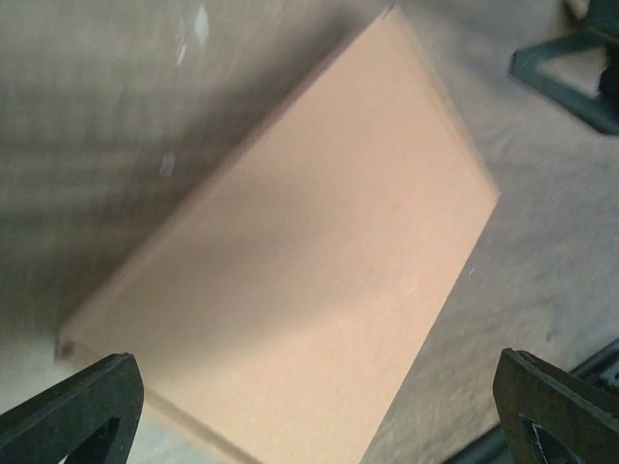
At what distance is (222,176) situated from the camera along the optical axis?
0.14 m

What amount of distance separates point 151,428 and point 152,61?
14.8cm

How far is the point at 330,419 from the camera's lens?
16.4 cm

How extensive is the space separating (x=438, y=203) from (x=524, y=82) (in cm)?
9.7

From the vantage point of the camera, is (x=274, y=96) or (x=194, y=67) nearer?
(x=194, y=67)

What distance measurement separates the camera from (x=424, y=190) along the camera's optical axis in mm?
199

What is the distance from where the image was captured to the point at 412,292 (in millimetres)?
193

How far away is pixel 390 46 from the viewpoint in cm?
19.1

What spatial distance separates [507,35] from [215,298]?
318 mm

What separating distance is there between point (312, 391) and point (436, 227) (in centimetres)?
10.5

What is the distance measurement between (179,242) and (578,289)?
401 millimetres

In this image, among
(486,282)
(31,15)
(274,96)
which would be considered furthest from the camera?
(486,282)

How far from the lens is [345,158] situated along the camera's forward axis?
0.17 m

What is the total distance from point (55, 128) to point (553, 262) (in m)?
0.38

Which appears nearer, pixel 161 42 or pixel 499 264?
pixel 161 42

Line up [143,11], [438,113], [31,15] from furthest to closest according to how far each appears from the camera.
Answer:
[438,113] → [143,11] → [31,15]

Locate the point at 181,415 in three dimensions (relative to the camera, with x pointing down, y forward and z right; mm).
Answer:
(63, 131, -44)

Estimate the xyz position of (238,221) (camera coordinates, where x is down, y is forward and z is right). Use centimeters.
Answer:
(-0.4, 14.4, -2.6)

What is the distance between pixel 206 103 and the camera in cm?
17.0

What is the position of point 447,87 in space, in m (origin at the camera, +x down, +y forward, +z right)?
(-0.100, 0.265, 0.096)

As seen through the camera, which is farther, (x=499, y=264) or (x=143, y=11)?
(x=499, y=264)

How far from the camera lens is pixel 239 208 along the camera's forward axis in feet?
0.47

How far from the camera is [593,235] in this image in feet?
1.31
